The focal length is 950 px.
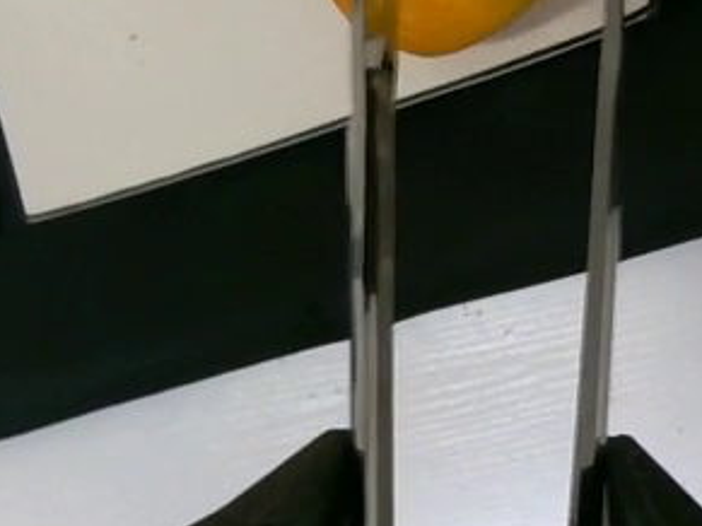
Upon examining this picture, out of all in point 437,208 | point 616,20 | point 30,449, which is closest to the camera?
point 616,20

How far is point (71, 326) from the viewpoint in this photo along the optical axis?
0.347 metres

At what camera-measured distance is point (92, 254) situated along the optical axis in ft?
1.104

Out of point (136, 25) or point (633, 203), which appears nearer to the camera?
point (633, 203)

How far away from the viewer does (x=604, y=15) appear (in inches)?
9.54

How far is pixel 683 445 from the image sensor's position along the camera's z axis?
0.912ft

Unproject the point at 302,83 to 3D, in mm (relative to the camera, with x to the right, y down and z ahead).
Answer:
(-13, -52, 287)

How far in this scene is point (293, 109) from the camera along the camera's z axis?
11.40 inches

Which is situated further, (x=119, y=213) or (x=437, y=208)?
(x=119, y=213)

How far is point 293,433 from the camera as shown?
334 mm

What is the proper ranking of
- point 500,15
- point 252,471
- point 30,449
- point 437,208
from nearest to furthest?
1. point 500,15
2. point 437,208
3. point 252,471
4. point 30,449

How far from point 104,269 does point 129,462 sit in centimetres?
7.8

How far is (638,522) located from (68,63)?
0.861 ft

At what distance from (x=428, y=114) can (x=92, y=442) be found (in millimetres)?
187

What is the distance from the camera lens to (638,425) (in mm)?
283

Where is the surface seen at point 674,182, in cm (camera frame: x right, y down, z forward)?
(8.9, -2.3, 25.2)

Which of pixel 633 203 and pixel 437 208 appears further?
pixel 437 208

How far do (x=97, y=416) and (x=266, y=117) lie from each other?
14.2 centimetres

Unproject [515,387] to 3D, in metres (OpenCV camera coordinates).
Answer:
(0.052, 0.040, 0.298)

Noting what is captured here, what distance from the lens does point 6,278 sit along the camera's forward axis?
35.4 cm

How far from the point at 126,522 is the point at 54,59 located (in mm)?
171

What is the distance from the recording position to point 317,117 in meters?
0.286

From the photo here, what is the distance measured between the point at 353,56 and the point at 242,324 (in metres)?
0.095
